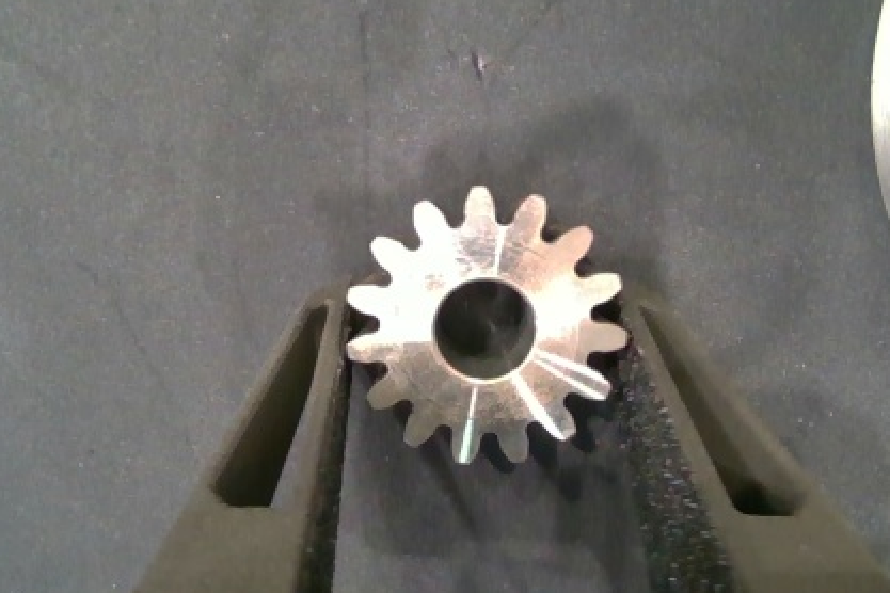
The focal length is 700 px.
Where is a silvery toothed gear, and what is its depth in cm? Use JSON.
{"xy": [487, 338], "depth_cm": 12.4}
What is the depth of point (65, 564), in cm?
14.0
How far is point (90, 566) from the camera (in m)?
0.140
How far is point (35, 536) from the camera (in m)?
0.139
